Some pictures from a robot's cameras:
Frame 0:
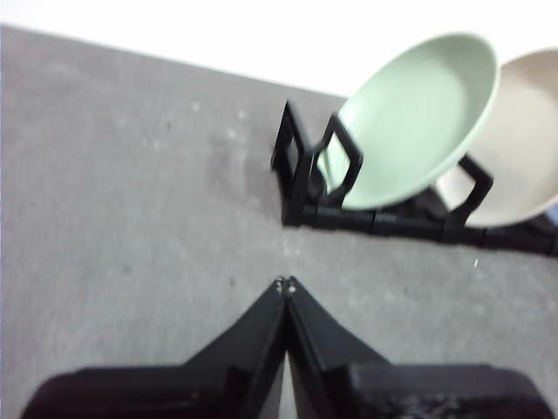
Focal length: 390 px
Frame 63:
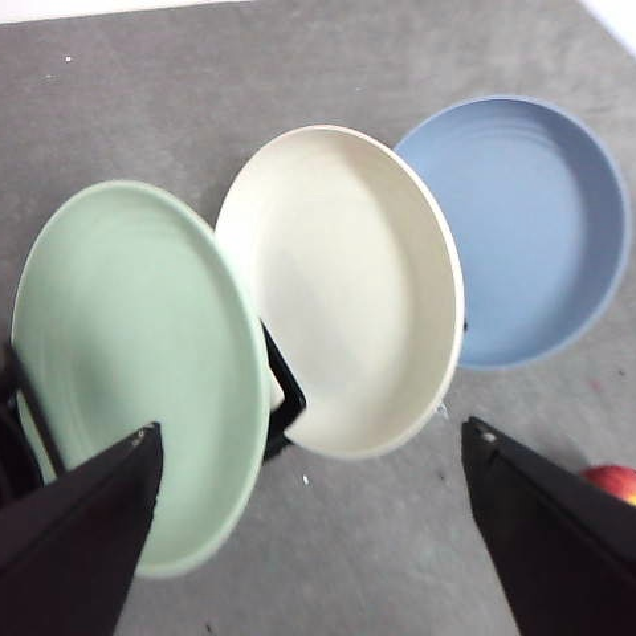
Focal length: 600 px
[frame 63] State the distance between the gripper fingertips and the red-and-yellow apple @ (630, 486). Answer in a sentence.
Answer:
The distance from the fingertips to the red-and-yellow apple @ (630, 486) is 372 millimetres.
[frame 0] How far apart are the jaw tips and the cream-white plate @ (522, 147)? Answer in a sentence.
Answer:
Distance from the claw tips to the cream-white plate @ (522, 147) is estimated at 383 millimetres.
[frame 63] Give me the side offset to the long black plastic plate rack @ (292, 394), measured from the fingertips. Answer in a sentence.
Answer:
The sideways correction needed to align the end effector with the long black plastic plate rack @ (292, 394) is 13 millimetres to the left.
